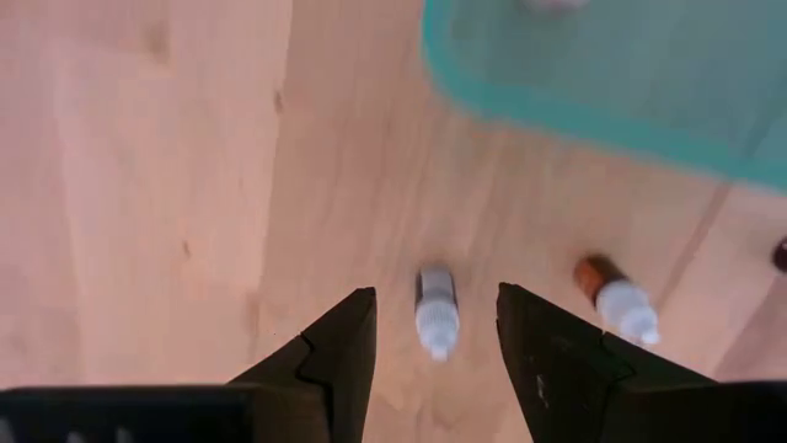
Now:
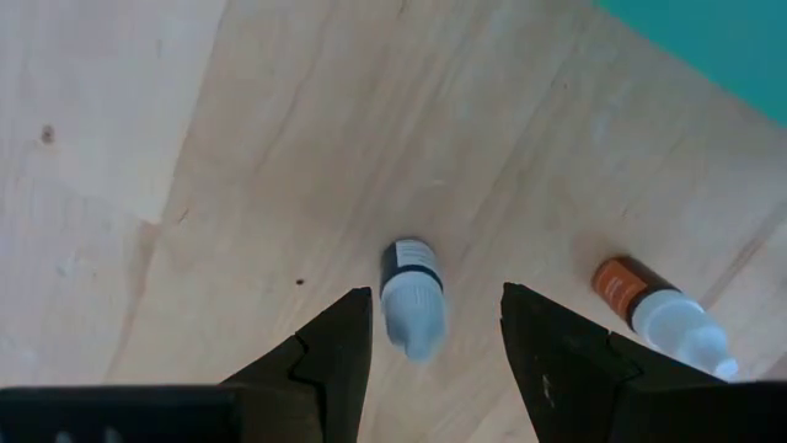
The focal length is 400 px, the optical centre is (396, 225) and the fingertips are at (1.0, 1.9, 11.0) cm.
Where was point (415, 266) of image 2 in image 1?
[433, 288]
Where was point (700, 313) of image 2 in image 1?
[640, 296]
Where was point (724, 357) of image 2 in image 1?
[654, 327]
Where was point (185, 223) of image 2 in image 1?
[276, 285]
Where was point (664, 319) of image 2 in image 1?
[615, 303]
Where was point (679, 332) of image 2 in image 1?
[624, 312]
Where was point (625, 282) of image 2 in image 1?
[591, 277]
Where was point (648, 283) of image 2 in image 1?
[606, 277]
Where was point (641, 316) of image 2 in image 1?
[601, 302]
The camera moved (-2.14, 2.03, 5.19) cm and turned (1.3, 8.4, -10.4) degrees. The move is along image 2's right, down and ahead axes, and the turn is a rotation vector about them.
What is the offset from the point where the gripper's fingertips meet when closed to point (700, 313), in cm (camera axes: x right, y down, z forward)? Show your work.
In image 1: (640, 296)
Lens distortion: small
Without the rotation = (640, 296) rotated by (-1.3, -8.4, 10.4) degrees = (551, 335)
Parallax in x = 551 - 700 = -149 px
Pixels from centre = 551 - 396 = 155 px
Depth = (focal length * move right - pixels from centre * move ahead) / parallax = (400 * (-2.14) - 155 * 5.19) / (-149) = (-856 - 804.45) / (-149) = -1660.45 / (-149) = 11.1 cm
Right of the camera ≈ 8.6 cm
Down from the camera ≈ 2.5 cm
From the fingertips = (right, down, depth) - fingertips = (8.6, 2.5, 11.1) - (1.0, 1.9, 11.0) = (7.6, 0.6, 0.1) cm
Would closing now pinch that exact spot? no
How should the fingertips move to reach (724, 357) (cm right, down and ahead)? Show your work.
In image 1: (654, 327)
Lens distortion: small
Without the rotation = (654, 327) rotated by (-1.3, -8.4, 10.4) degrees = (558, 366)
Parallax in x = 558 - 724 = -166 px
Pixels from centre = 558 - 396 = 162 px
Depth = (focal length * move right - pixels from centre * move ahead) / parallax = (400 * (-2.14) - 162 * 5.19) / (-166) = (-856 - 840.78) / (-166) = -1696.78 / (-166) = 10.2 cm
Right of the camera = (x - centre x) * depth / focal length = (724 - 396) * 10.2 / 400 = 8.4 cm
Down from the camera = (y - centre y) * depth / focal length = (357 - 225) * 10.2 / 400 = 3.4 cm
From the fingertips = (right, down, depth) - fingertips = (8.4, 3.4, 10.2) - (1.0, 1.9, 11.0) = (7.4, 1.5, -0.8) cm
Would closing now pinch that exact spot? no
